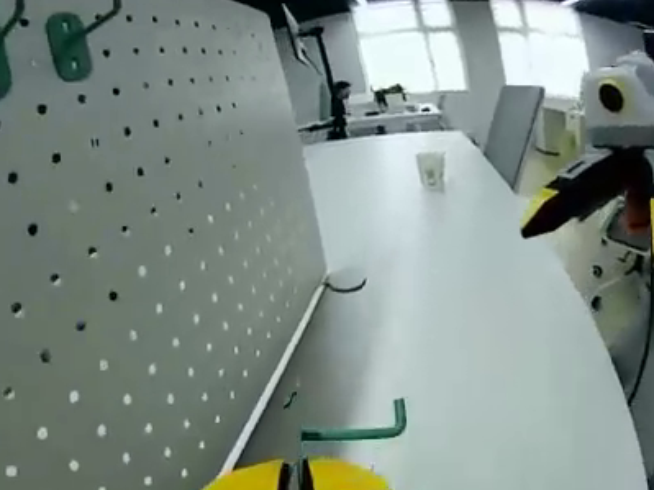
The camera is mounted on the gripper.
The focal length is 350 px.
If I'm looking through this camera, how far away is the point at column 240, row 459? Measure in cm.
around 24.2 cm
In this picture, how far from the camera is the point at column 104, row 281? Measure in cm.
around 14.8 cm
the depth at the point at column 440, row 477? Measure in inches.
around 8.0 in
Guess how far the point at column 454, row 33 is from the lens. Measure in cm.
around 459.1 cm
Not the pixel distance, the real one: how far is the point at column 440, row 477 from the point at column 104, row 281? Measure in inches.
around 10.1 in
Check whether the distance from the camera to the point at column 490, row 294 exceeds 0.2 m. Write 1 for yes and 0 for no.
1
